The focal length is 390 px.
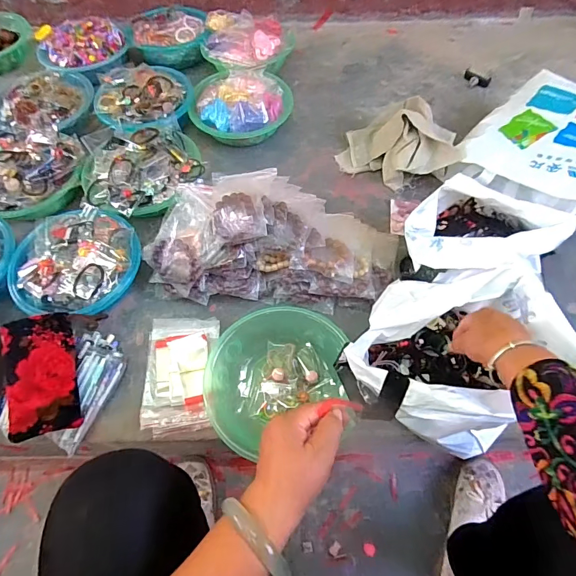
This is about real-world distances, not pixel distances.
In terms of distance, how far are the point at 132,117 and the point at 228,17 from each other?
0.420m

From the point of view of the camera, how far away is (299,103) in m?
1.019

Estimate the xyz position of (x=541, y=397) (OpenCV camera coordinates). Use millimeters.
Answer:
(230, 100, 354)

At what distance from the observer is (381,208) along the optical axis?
0.838 m

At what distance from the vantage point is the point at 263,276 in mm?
702

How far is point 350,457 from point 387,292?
0.339 metres

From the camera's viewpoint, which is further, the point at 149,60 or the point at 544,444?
the point at 149,60

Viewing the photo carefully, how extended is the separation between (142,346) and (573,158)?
85.5 centimetres

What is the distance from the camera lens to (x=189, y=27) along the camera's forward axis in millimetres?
1056

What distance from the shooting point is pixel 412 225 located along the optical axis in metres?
0.671

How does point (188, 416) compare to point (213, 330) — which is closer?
point (188, 416)

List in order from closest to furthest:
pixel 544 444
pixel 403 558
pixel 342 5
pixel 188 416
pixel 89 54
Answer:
pixel 544 444 → pixel 188 416 → pixel 403 558 → pixel 89 54 → pixel 342 5

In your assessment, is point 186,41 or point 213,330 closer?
point 213,330

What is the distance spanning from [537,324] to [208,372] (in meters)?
0.464

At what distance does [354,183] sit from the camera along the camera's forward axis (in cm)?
87.8

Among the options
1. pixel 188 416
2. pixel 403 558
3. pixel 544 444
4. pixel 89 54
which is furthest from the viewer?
pixel 89 54

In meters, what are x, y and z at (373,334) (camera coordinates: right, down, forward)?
(0.116, 0.063, 0.531)

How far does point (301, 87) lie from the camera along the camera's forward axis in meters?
1.055

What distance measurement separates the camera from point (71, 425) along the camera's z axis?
581 millimetres

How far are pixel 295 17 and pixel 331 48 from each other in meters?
0.153

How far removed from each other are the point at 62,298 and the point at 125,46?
77.1cm

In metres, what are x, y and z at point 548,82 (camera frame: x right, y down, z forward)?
(0.576, -0.455, 0.861)

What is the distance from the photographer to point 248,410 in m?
0.632
